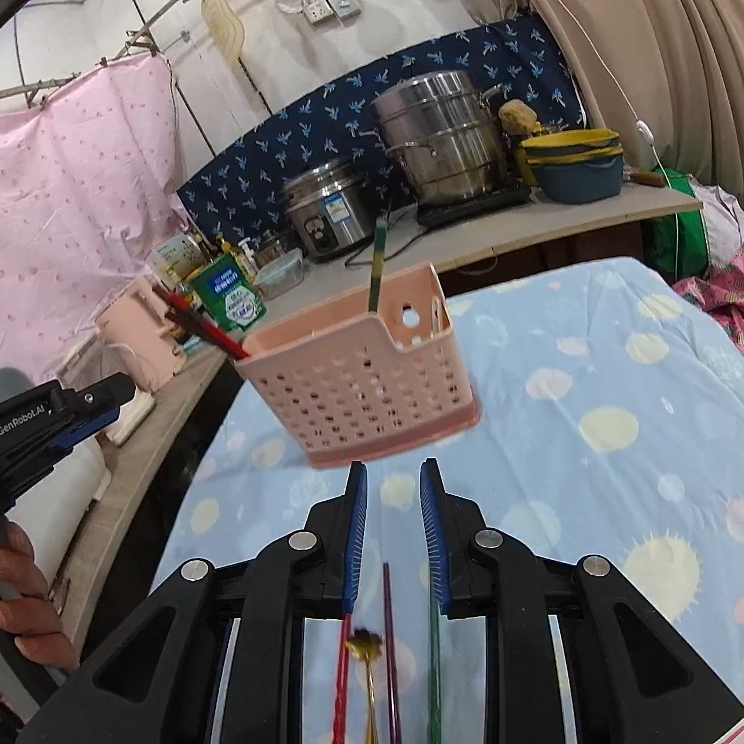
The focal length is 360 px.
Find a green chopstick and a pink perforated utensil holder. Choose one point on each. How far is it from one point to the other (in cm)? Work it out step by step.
Green chopstick: at (375, 295), depth ≈ 24.7 cm
Pink perforated utensil holder: at (359, 383), depth ≈ 29.5 cm
Offset across the image ≈ 6.4 cm
Depth offset = 29.5 − 24.7 = 4.8 cm
Straight-line distance = √(offset across the image² + depth offset²) = √(6.4² + 4.8²) = 8.0 cm
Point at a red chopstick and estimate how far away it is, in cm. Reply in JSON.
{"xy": [343, 667], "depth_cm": 19.4}
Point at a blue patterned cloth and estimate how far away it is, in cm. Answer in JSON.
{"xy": [232, 197], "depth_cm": 107.7}
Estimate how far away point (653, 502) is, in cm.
19.3
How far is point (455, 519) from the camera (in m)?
0.09
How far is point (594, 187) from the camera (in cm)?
55.8
